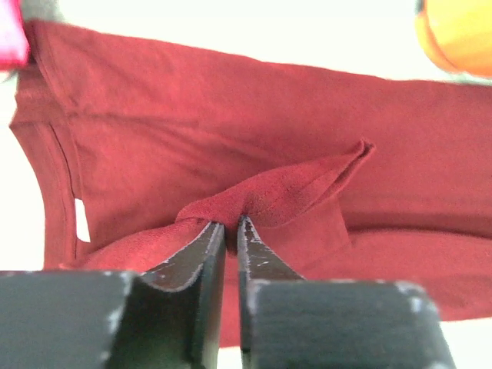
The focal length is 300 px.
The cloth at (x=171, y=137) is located 12.7 cm from the end effector's fingertips.
